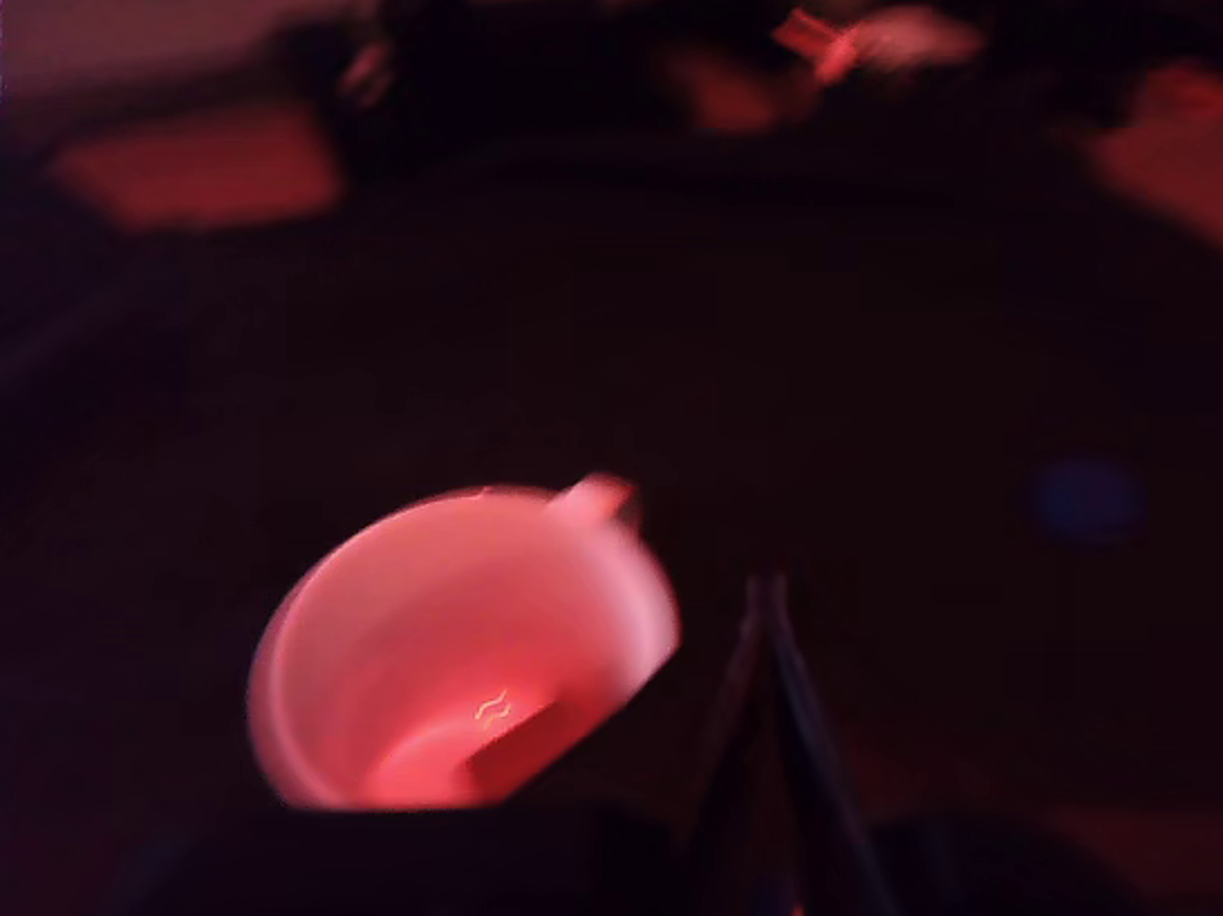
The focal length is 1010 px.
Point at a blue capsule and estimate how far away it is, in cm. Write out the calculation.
Pixel: (1091, 500)
Edge pixels: (1033, 501), (1145, 501)
Size in the image = 1145 - 1033 = 112 px
Actual size ≈ 4.0 cm
Depth = focal length * actual size / size in the image = 1010 * 4.0 / 112 = 36.1 cm
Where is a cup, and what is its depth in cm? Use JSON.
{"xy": [460, 650], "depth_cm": 25.8}
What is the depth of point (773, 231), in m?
0.447
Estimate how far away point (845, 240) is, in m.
0.448
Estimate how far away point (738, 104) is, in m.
0.546
